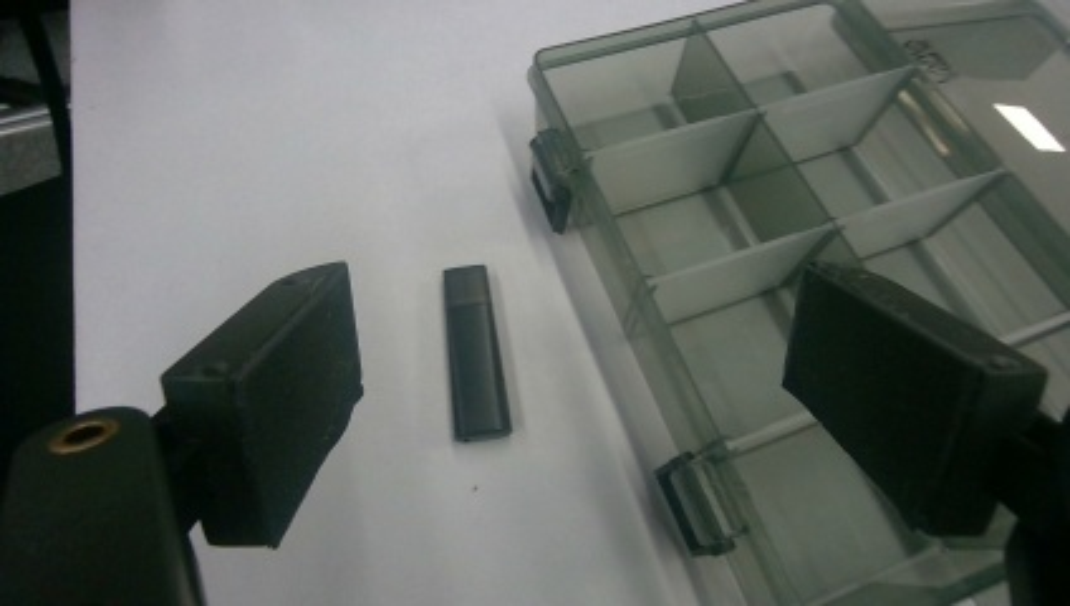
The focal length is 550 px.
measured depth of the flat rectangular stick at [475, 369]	17.8 cm
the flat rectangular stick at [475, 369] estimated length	5.9 cm
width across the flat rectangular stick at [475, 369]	1.7 cm
